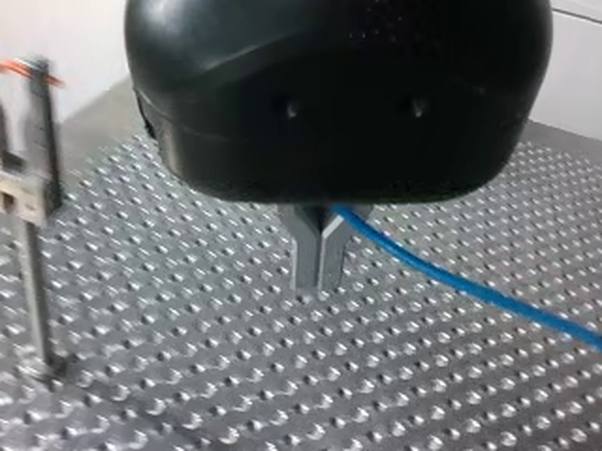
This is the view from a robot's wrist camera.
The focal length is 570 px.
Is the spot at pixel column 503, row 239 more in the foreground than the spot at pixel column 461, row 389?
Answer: no
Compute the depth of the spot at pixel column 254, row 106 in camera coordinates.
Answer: 3 inches
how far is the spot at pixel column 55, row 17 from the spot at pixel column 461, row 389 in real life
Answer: 50 inches
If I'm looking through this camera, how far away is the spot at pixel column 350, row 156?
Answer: 3 inches
